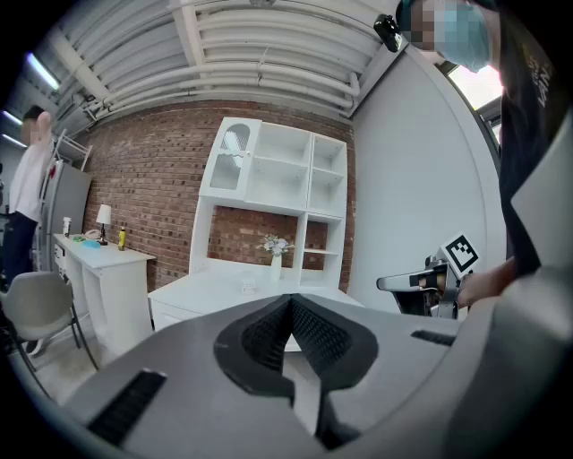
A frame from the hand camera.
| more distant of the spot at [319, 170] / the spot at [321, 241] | the spot at [321, 241] |
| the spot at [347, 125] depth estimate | 1408 mm |
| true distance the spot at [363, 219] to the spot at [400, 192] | 440 mm |
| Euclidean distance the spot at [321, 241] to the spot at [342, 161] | 718 mm |
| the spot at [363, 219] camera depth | 1203 mm |
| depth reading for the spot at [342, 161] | 1011 mm |
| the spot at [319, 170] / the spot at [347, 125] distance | 1147 mm |
